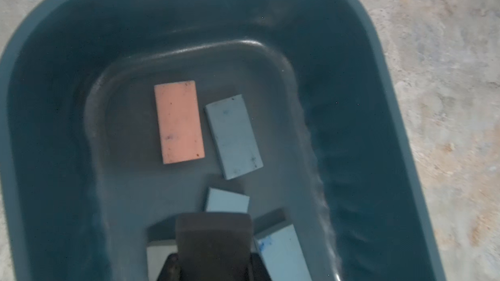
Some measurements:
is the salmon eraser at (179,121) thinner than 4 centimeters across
yes
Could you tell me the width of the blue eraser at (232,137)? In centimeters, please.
2.5 centimeters
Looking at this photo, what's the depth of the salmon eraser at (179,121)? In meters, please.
0.158 meters
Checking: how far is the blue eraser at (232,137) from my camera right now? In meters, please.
0.163 meters
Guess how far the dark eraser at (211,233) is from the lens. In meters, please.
0.088 meters
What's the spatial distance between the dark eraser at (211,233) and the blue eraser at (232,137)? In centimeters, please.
8.0 centimeters
